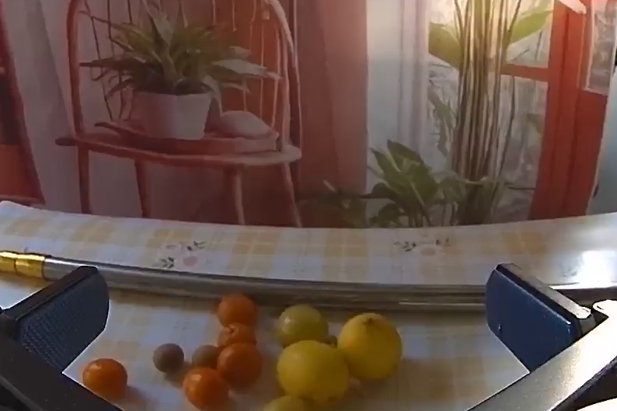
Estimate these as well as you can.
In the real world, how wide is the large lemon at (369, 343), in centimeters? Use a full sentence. A grasp on the large lemon at (369, 343) requires a jaw opening of about 4.9 cm.
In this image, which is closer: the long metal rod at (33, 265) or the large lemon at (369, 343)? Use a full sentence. Measured from the camera, the closer of the long metal rod at (33, 265) and the large lemon at (369, 343) is the large lemon.
